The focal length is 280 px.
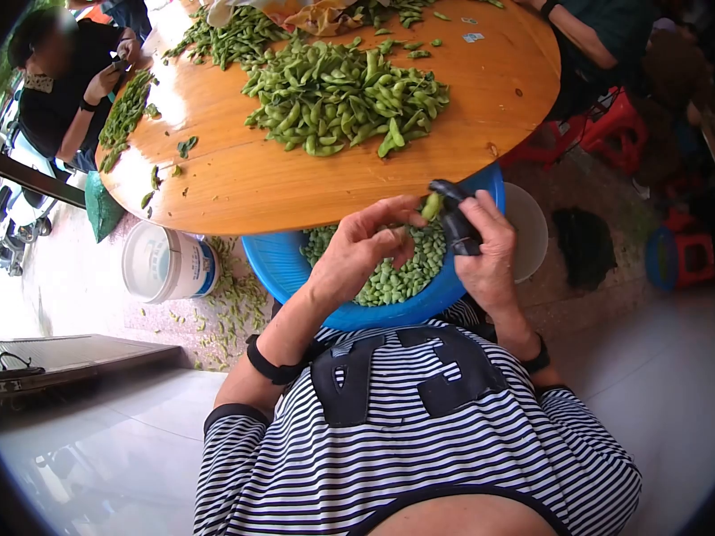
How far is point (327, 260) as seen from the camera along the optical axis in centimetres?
27.1

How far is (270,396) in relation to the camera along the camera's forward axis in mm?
298

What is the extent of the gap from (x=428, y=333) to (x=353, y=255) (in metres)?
0.127

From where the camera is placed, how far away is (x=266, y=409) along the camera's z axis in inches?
11.74

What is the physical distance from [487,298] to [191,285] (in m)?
0.968

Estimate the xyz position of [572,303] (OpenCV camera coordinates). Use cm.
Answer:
(99.9, 18.3, 98.0)

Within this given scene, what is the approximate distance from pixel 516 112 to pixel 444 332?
346 millimetres

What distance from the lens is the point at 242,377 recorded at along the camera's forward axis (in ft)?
0.989

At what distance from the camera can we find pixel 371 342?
0.298 m

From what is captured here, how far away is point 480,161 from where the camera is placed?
1.046 feet

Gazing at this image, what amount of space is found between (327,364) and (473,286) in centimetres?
16.2

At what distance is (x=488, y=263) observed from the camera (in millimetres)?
239

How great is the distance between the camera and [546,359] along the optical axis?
0.279 metres

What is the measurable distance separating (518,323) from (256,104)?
18.56 inches

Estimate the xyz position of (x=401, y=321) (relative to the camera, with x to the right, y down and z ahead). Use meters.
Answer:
(0.057, 0.070, 0.347)

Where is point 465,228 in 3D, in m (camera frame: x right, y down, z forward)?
(0.107, -0.038, 0.256)

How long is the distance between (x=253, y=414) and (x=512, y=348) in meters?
0.317

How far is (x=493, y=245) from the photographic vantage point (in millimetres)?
235
